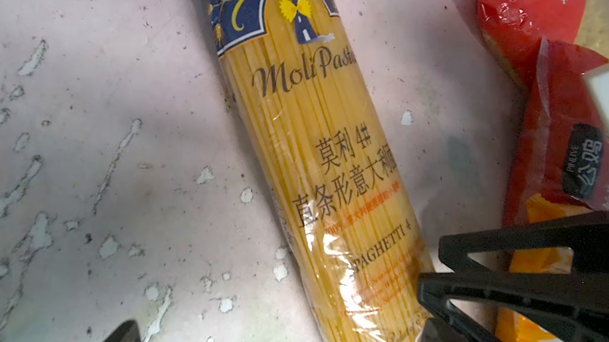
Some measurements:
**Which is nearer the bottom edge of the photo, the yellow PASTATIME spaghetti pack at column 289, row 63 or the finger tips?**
The finger tips are closer to the bottom edge than the yellow PASTATIME spaghetti pack at column 289, row 63.

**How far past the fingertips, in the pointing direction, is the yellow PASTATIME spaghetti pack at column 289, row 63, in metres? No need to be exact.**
About 0.08 metres, forward only.

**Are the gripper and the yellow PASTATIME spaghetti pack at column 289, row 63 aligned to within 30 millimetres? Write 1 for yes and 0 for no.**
0

